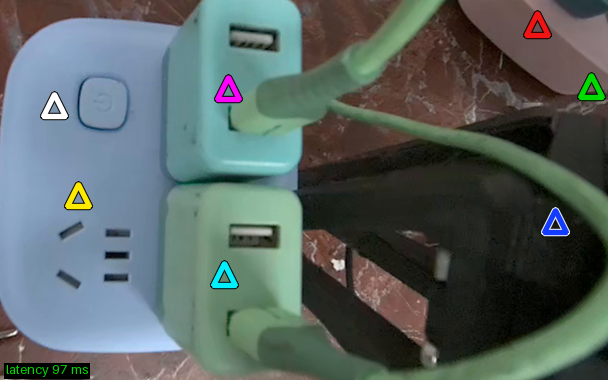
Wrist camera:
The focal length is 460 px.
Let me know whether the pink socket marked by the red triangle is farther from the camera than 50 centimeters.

Nope

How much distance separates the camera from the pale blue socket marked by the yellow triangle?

The distance between the lens and the pale blue socket marked by the yellow triangle is 13.0 centimeters.

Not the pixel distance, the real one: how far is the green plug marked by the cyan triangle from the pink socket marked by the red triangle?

Going straight from the green plug marked by the cyan triangle to the pink socket marked by the red triangle covers 18.6 centimeters.

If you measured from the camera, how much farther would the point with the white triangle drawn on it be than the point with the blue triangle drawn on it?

Behind the point with the blue triangle drawn on it, at a greater camera distance, sits the point with the white triangle drawn on it, by 2.7 centimeters.

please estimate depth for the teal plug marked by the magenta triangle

The camera sees the teal plug marked by the magenta triangle at a depth of 10.5 centimeters.

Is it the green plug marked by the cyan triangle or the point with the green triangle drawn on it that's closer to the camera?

Of the green plug marked by the cyan triangle and the point with the green triangle drawn on it, nearest the camera position is the green plug marked by the cyan triangle.

